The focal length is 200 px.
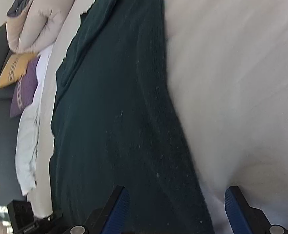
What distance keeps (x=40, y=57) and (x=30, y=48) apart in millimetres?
233

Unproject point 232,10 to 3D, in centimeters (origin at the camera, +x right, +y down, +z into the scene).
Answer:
(6.1, -8.2, 12.9)

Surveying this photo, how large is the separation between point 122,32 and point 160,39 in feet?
0.35

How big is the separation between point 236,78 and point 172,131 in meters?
0.06

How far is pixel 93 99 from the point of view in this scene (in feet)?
1.03

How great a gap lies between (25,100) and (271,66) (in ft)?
5.41

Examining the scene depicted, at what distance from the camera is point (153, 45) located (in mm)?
196

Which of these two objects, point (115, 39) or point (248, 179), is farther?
point (115, 39)

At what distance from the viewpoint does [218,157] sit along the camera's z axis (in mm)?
120

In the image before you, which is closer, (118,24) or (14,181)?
(118,24)

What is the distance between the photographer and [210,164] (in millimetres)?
124

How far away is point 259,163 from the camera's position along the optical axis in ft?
0.32

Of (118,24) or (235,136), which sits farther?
(118,24)

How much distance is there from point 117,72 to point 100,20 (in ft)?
0.55

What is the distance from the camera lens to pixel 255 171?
0.10 m

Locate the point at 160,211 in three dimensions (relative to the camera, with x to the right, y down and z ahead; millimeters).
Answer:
(12, 78, 157)

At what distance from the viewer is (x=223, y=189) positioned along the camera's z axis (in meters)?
0.12

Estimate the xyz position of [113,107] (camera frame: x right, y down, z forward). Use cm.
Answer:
(-3.7, -1.2, 24.8)

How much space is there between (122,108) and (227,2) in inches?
5.96

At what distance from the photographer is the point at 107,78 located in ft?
0.93

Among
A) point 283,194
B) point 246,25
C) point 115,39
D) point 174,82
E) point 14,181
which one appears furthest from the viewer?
point 14,181

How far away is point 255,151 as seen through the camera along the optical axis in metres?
0.10

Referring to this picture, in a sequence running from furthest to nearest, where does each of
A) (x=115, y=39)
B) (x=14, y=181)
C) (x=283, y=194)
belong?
(x=14, y=181), (x=115, y=39), (x=283, y=194)
